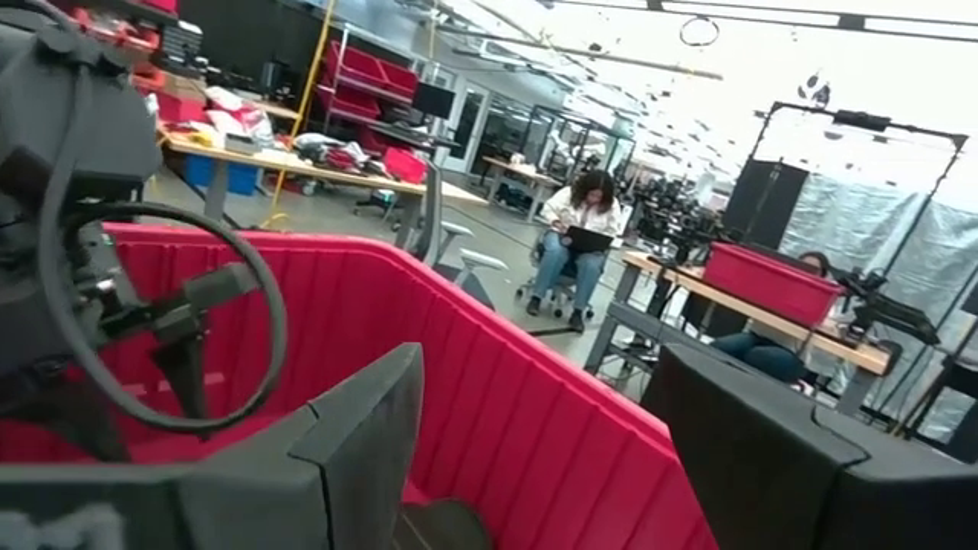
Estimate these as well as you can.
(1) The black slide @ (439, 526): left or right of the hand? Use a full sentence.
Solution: Compared with the jaws, the black slide @ (439, 526) is off to the left.
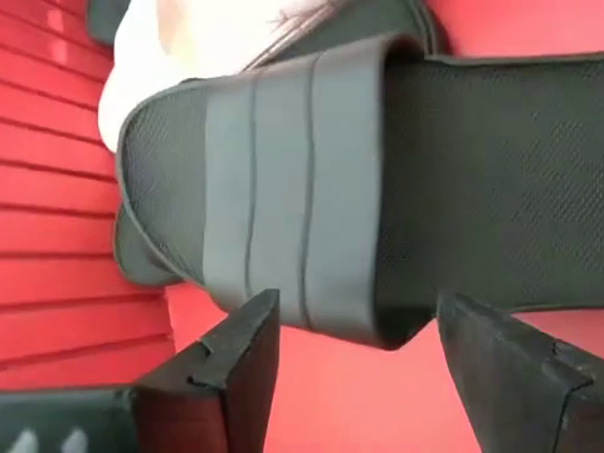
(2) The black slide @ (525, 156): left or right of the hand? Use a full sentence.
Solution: Compared with the jaws, the black slide @ (525, 156) is off to the right.
